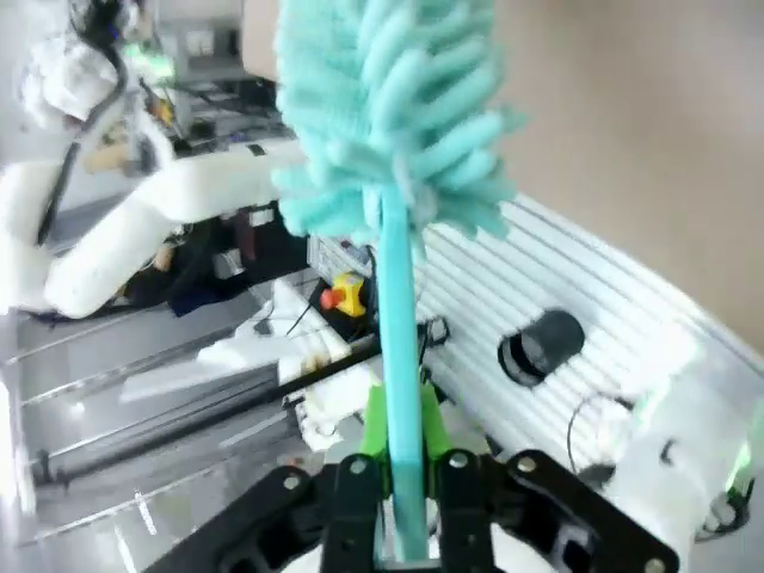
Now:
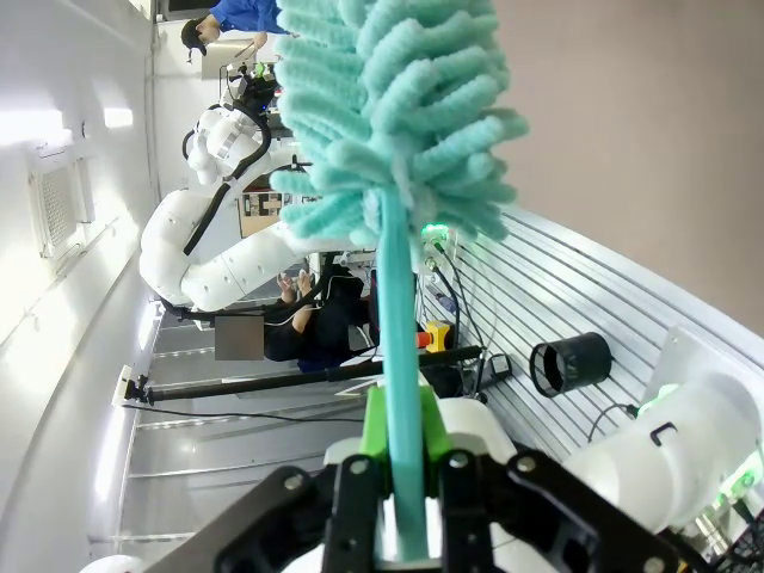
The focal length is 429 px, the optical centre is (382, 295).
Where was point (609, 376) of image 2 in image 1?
[582, 355]
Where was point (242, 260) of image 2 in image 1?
[113, 247]
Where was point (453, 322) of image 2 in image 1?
[365, 276]
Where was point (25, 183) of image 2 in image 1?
out of view
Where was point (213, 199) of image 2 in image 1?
[63, 167]
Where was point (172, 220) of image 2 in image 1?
[18, 207]
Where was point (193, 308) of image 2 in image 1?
[64, 314]
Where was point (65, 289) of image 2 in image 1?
out of view
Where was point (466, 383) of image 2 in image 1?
hidden
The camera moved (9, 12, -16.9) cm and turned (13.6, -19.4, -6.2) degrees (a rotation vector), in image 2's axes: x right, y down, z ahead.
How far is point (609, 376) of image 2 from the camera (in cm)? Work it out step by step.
In image 1: (582, 355)
Lens distortion: too large to triangulate
Depth by eye ≈ 57.2 cm
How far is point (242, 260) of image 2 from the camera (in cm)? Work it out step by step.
In image 1: (113, 247)
Lens distortion: too large to triangulate
Depth by eye ≈ 89.4 cm
